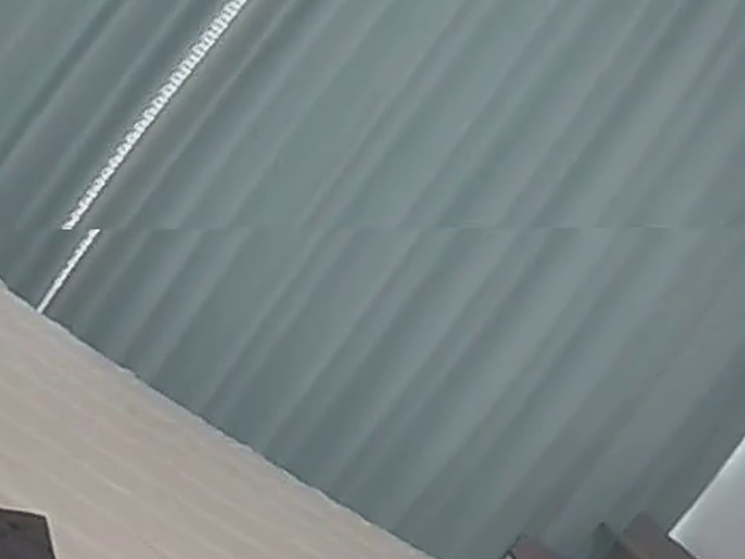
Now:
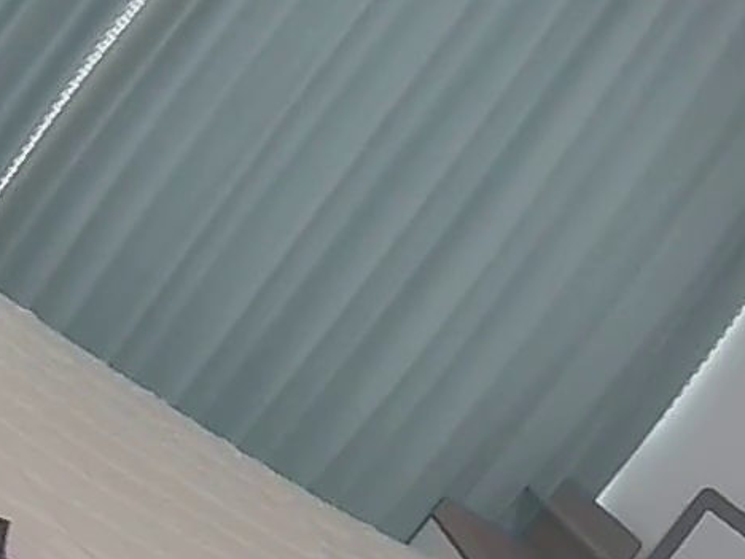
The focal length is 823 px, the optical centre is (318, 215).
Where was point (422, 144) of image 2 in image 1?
[495, 190]
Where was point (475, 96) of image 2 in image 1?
[545, 141]
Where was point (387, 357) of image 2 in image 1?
[463, 400]
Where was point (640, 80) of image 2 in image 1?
[704, 119]
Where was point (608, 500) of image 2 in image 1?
[681, 535]
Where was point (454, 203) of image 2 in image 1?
[527, 247]
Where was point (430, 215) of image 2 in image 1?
[504, 260]
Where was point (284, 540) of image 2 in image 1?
out of view
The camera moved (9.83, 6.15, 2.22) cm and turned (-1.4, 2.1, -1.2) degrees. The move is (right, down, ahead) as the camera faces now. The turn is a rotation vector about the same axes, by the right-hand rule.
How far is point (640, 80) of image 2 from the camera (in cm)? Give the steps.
Same point in image 1: (704, 119)
Lens distortion: too large to triangulate
Estimated depth ≈ 183.6 cm
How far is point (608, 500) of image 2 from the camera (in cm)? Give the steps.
Same point in image 1: (681, 535)
Lens distortion: too large to triangulate
Estimated depth ≈ 197.8 cm
